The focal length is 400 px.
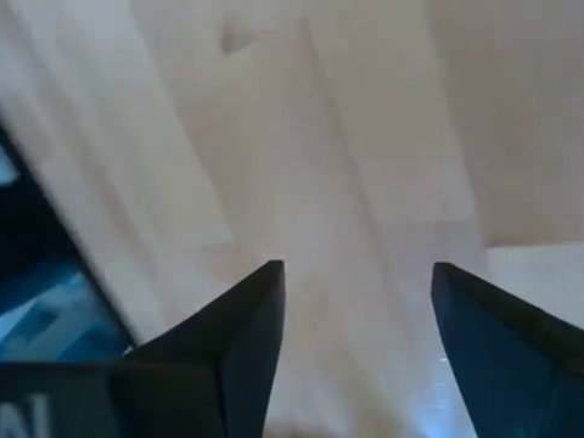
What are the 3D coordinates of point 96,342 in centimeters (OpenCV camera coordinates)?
(-18.8, 12.0, 39.7)

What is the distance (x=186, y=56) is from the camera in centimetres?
20.2

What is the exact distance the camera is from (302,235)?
0.22 metres

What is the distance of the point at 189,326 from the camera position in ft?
0.23

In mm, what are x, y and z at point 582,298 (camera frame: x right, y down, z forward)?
(120, 33, 151)

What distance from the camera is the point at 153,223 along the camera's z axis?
0.930ft

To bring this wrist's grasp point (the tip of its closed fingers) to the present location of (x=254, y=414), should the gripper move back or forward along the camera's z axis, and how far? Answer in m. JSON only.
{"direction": "back", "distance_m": 0.029}

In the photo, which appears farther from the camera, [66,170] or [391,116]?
[66,170]

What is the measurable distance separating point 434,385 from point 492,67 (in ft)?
0.56

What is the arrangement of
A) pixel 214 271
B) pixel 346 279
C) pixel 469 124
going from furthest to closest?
1. pixel 214 271
2. pixel 346 279
3. pixel 469 124

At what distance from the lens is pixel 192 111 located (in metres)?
0.22

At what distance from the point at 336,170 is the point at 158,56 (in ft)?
0.37

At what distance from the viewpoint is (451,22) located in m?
0.13

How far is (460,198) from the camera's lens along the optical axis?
0.16 metres

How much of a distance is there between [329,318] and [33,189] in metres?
0.28

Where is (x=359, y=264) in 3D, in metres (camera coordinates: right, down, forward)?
(0.036, 0.024, 0.205)

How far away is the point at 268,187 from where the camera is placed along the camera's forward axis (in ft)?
0.70

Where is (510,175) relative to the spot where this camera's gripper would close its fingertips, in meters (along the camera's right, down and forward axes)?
(0.064, -0.035, 0.037)

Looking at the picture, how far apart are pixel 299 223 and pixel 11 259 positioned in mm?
292

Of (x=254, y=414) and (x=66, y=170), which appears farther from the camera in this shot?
(x=66, y=170)

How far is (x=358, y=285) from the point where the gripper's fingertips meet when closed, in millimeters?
106

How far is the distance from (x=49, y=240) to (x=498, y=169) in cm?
37.9

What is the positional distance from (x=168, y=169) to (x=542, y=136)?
202mm

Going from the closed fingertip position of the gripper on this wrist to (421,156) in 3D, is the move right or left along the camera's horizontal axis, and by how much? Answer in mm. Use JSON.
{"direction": "right", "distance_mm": 34}

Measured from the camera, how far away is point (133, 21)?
21.0 cm

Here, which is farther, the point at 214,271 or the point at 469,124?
the point at 214,271

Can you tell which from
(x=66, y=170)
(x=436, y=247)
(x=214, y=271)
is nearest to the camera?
(x=436, y=247)
